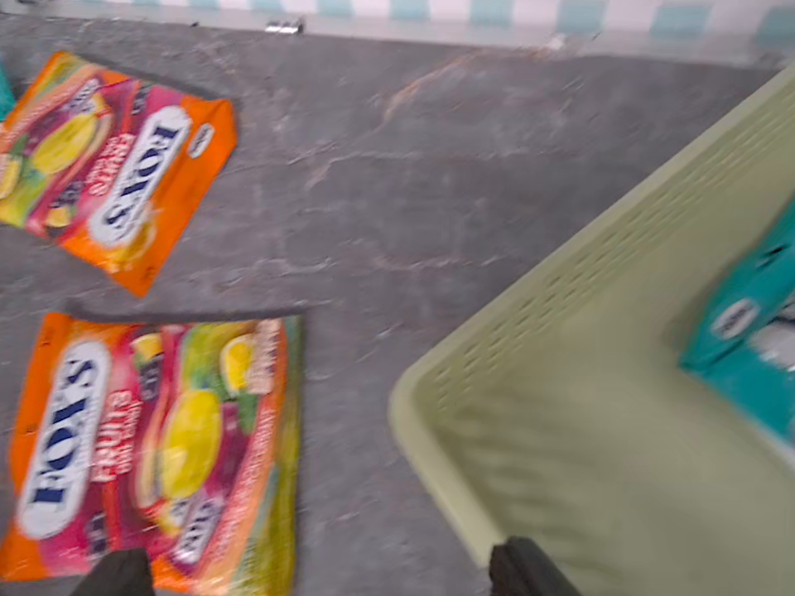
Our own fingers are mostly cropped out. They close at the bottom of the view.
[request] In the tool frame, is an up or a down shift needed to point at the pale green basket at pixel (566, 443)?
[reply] down
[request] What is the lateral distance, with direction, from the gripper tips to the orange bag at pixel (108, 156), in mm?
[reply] left: 145 millimeters
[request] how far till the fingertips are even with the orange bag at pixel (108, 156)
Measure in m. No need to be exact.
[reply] approx. 0.30 meters
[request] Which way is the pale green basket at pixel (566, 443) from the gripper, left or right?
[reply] right
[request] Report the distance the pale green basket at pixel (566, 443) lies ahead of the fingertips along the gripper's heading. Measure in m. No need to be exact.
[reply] approx. 0.14 meters
